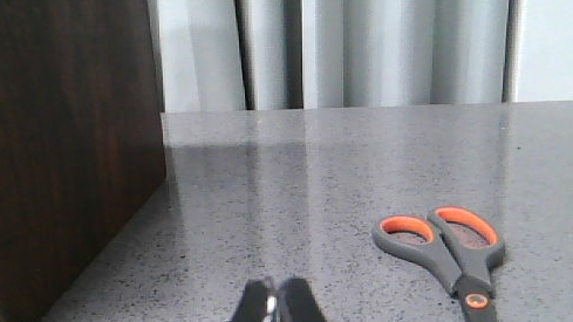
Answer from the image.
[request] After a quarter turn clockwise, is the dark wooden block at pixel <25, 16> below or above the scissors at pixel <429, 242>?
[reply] Above.
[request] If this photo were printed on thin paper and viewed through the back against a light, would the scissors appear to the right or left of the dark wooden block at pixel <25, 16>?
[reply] Left.
